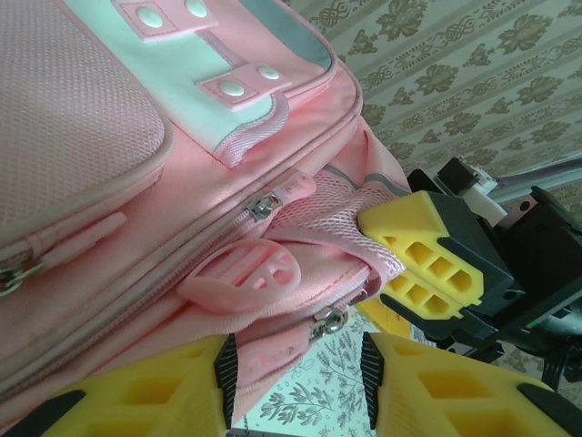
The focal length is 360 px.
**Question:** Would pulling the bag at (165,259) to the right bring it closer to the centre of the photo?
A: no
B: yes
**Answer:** B

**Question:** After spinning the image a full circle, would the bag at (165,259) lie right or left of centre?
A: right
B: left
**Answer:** B

